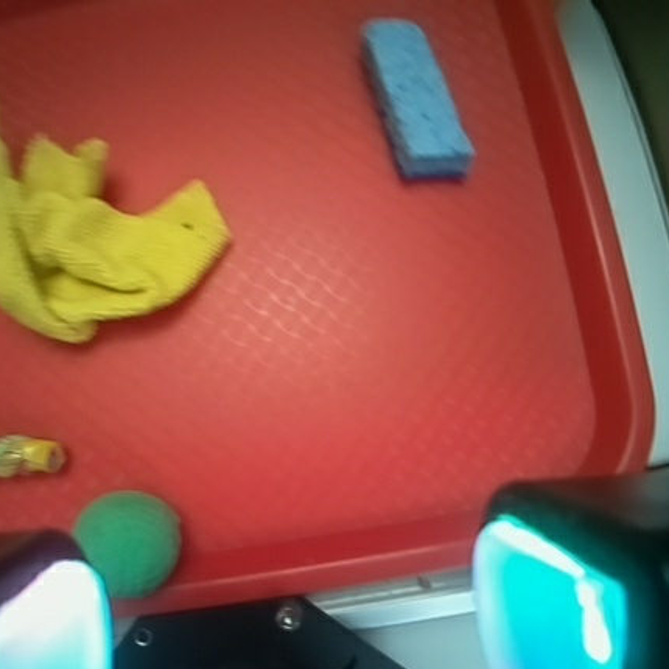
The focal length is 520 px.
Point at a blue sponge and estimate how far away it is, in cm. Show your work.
Pixel: (430, 140)
Edge pixels: (382, 113), (447, 87)
Apparent size = √((447 - 382)² + (113 - 87)²) = 70 px
Physical size ≈ 3.0 cm
Depth = focal length · physical size / apparent size = 520 · 3.0 / 70 = 22.3 cm
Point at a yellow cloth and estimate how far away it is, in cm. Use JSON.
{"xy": [66, 263], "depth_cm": 19.8}
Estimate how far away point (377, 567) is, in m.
0.203
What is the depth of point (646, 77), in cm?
23.3
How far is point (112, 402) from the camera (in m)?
0.221
